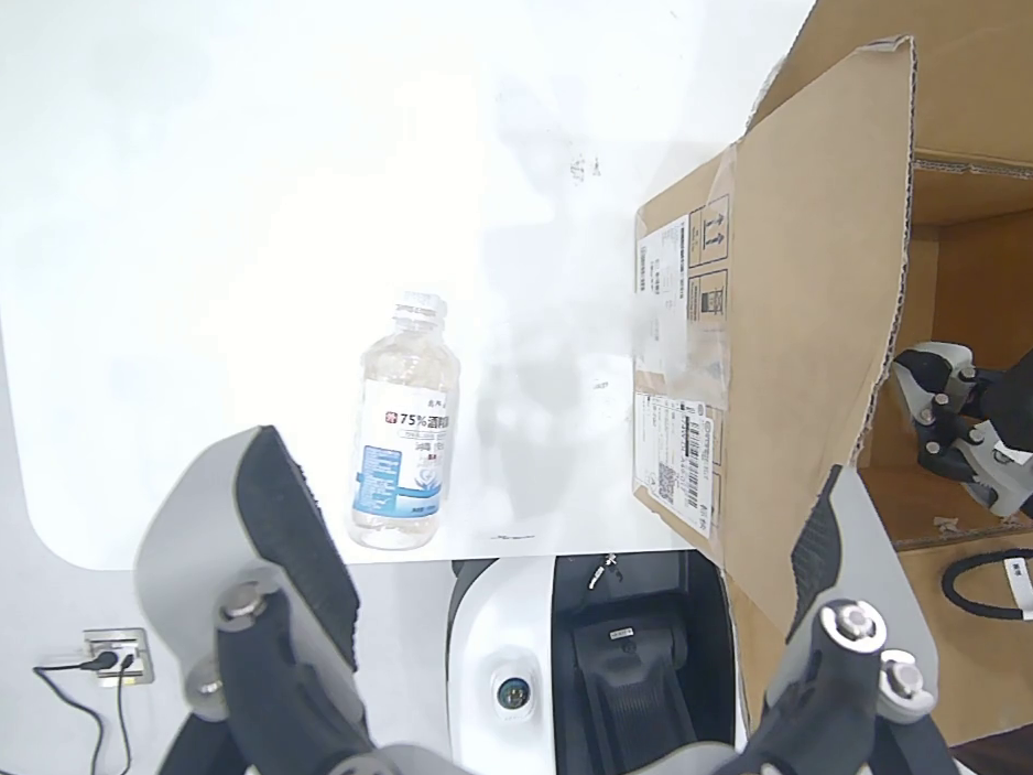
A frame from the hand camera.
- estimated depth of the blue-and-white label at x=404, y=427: 35.3 centimetres
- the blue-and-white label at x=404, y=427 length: 8.9 centimetres
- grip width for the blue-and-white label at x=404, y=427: 5.9 centimetres
